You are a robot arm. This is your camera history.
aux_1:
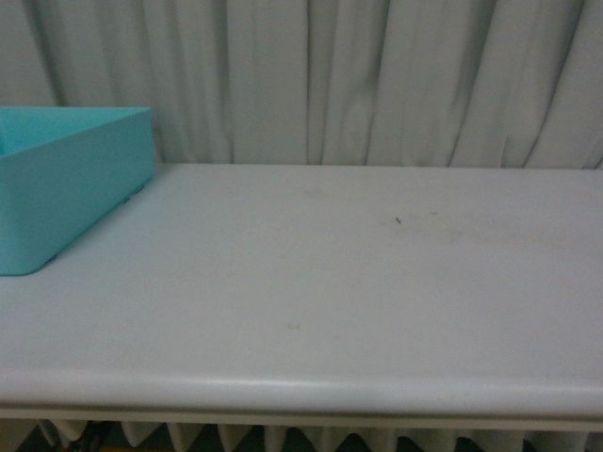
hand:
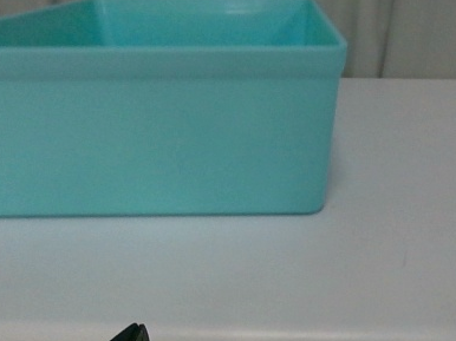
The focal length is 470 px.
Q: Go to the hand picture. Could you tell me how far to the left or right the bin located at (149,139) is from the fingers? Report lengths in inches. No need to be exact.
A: left 4 inches
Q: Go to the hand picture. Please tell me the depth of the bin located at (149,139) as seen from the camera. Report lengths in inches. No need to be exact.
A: ~11 inches
